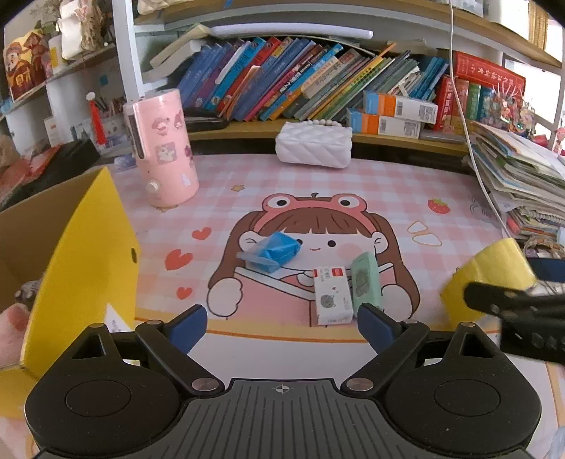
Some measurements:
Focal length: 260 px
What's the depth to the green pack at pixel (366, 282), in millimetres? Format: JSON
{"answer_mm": 219}
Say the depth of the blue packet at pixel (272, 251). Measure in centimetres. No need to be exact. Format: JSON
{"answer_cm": 25}
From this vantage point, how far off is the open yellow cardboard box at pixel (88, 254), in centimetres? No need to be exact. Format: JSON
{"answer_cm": 16}
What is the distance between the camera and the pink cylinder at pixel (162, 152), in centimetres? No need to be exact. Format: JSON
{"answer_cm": 31}
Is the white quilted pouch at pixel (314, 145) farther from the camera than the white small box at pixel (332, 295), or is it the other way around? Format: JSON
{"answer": "white quilted pouch"}
